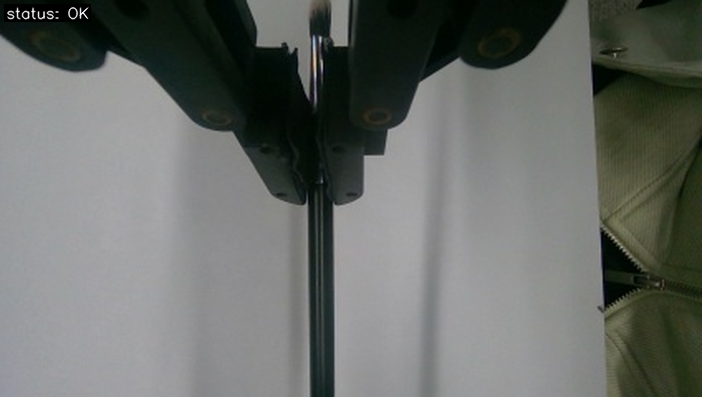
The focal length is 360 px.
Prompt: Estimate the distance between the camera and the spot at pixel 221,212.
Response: 20.7 centimetres

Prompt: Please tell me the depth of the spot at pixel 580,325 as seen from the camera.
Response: 18.2 centimetres

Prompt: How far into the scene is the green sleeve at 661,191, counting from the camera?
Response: 23.1 centimetres

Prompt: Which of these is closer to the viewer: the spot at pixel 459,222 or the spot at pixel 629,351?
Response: the spot at pixel 459,222

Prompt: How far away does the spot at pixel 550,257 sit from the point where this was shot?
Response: 18.7 centimetres

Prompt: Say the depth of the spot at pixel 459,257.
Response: 19.2 centimetres

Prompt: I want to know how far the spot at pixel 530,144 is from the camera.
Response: 19.5 centimetres

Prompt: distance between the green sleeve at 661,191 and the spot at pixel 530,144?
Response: 11.1 centimetres

